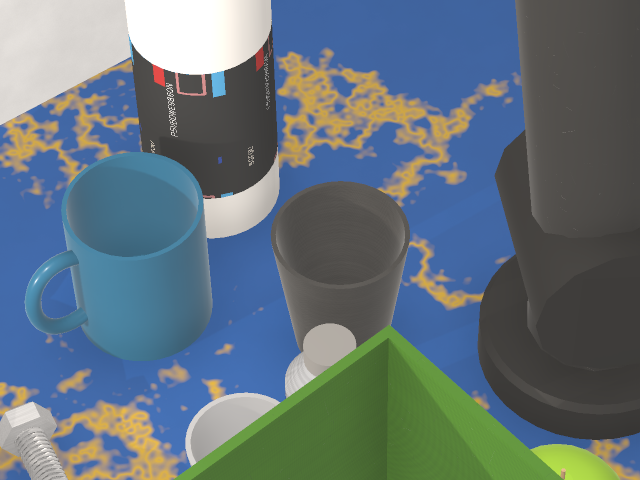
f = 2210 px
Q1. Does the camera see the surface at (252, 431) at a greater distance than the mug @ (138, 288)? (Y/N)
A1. N

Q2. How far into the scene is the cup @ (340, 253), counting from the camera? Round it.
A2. 1.4 m

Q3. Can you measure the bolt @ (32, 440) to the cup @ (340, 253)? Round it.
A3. 0.2 m

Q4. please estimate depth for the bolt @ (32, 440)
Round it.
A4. 1.3 m

